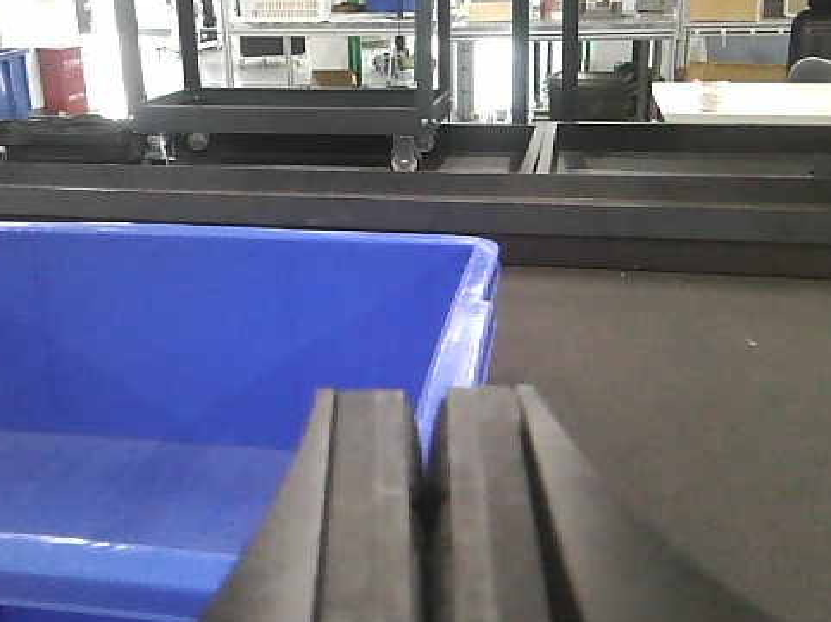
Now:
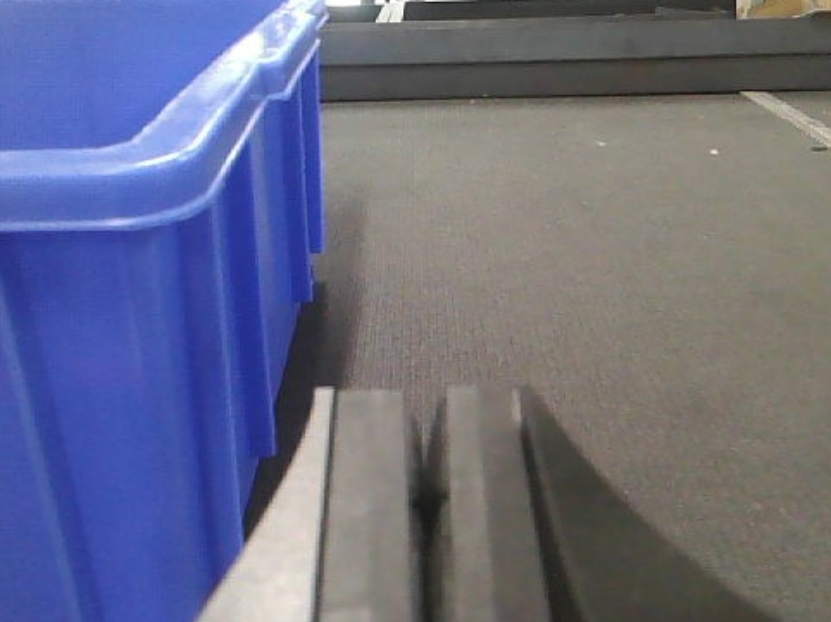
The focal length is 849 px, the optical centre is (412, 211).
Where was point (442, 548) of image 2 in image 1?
on the gripper
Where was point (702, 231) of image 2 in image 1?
out of view
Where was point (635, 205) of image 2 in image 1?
[783, 431]
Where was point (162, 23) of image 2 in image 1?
[360, 265]
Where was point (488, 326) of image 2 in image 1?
hidden
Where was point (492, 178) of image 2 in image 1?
[641, 379]
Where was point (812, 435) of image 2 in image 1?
out of view
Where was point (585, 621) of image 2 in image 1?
on the gripper
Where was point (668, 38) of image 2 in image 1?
[824, 227]
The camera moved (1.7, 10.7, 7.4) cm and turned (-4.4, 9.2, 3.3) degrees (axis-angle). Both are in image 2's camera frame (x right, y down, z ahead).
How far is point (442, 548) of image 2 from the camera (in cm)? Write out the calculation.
Match in image 1: it moves with the camera, so can't triangulate
Depth ≈ 8.3 cm
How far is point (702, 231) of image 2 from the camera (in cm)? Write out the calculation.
Match in image 1: out of view, so can't triangulate
Depth ≈ 58.1 cm
